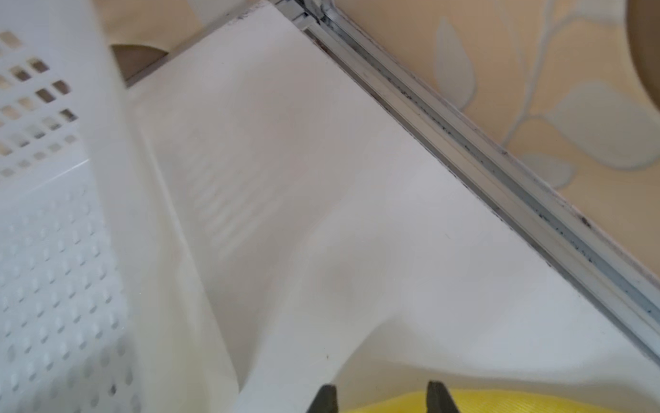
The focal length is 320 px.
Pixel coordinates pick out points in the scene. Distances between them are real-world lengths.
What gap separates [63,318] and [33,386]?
35 millimetres

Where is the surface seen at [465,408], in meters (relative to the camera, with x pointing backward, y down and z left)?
(-0.140, 0.089, -0.064)

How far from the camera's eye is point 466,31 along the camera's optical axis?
225 mm

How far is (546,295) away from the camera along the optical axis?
0.157m

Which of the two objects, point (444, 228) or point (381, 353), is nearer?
point (381, 353)

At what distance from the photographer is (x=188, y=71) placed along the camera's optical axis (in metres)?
0.293

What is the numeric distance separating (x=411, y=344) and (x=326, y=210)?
92 millimetres

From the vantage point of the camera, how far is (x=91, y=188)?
0.256 metres

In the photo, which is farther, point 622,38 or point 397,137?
point 397,137

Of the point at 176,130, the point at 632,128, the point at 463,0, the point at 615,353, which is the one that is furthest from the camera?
the point at 176,130

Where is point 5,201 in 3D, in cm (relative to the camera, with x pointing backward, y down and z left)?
(-26.1, -0.2, 22.3)

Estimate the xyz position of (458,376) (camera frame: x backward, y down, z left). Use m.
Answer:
(-0.153, 0.081, -0.066)

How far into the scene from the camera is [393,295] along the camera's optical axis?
0.581 ft

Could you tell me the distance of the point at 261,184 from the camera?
22.8 centimetres

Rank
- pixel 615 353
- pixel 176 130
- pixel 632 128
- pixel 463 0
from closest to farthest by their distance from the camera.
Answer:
pixel 615 353 → pixel 632 128 → pixel 463 0 → pixel 176 130

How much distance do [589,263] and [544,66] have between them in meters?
0.124

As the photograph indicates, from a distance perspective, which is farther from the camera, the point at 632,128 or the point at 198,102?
the point at 198,102

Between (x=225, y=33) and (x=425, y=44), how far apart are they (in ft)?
0.573

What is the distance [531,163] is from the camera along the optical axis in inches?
9.27

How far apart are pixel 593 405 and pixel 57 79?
1.143 ft

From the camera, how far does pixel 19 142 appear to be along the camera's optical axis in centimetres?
24.2

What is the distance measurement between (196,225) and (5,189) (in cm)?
13.9

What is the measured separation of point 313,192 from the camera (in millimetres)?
217
